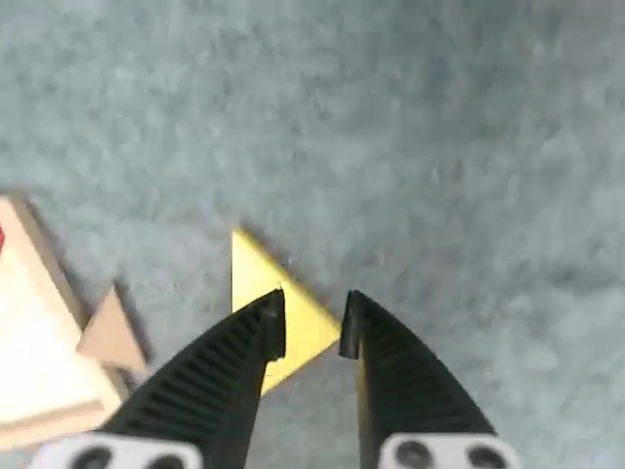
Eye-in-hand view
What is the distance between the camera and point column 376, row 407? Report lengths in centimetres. 8.7 centimetres, roughly.
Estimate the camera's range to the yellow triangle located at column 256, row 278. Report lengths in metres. Approximately 0.186 metres.
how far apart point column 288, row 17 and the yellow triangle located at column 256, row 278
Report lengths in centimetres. They're about 10.3 centimetres apart.
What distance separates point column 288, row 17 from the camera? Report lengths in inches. Point column 288, row 17 sits about 6.4 inches away.
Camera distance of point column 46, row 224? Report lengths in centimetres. 19.1 centimetres or so.
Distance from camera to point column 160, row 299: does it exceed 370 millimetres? No
